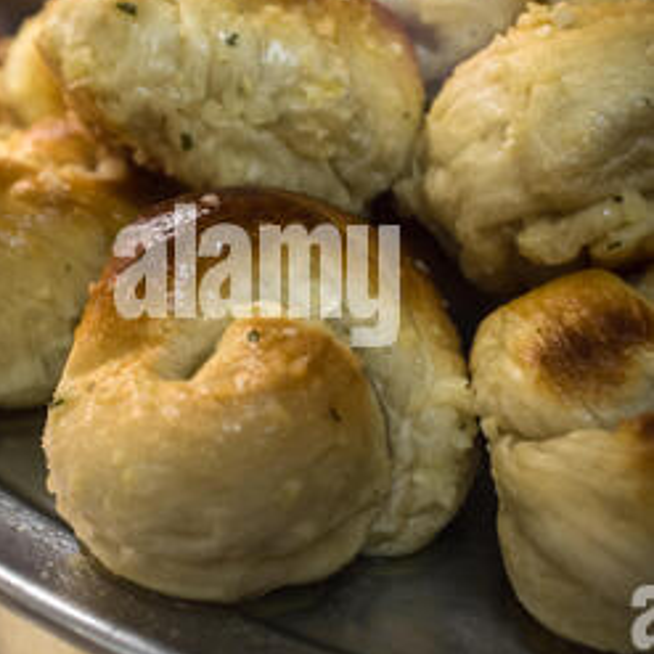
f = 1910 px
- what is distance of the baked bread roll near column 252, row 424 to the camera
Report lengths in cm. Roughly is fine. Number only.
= 31
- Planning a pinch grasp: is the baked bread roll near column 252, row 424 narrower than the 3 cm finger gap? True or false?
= false
